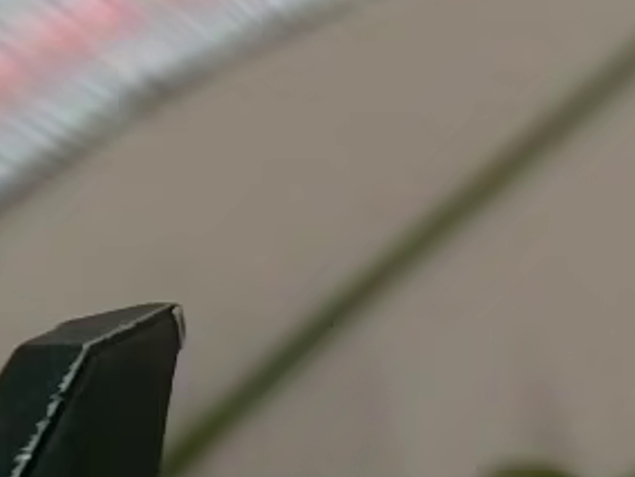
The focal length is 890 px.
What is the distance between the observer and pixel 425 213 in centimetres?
18.6

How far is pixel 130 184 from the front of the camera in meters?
0.169

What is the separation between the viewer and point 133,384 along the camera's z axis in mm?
85

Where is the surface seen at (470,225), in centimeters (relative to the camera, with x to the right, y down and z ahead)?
(3.3, -0.3, 18.7)

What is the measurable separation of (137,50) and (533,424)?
0.106 metres

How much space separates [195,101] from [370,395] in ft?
0.223

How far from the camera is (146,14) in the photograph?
181 mm

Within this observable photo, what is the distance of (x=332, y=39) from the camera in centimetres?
19.8

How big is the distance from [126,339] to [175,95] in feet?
0.339

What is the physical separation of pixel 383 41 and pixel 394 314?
66 mm

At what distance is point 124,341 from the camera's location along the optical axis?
0.083 meters

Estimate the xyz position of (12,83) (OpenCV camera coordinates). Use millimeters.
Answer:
(-54, -28, 166)

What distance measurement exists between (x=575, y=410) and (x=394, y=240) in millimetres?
51

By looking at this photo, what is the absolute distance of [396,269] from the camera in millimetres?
177

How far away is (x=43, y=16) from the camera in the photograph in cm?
17.2

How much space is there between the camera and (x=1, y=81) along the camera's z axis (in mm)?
165

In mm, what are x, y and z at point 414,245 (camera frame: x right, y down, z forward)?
(21, 1, 181)
